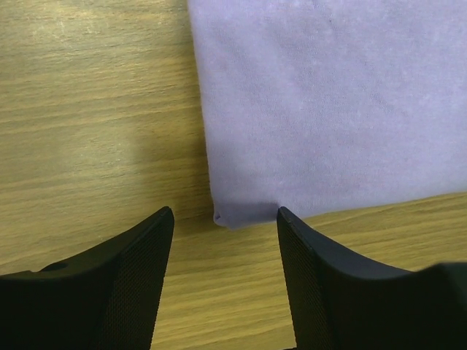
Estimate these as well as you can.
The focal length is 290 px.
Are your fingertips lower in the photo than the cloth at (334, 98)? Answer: yes
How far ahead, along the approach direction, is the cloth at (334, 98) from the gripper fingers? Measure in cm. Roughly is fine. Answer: 4 cm
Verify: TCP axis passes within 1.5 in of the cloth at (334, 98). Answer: no
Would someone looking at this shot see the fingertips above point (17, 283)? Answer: yes
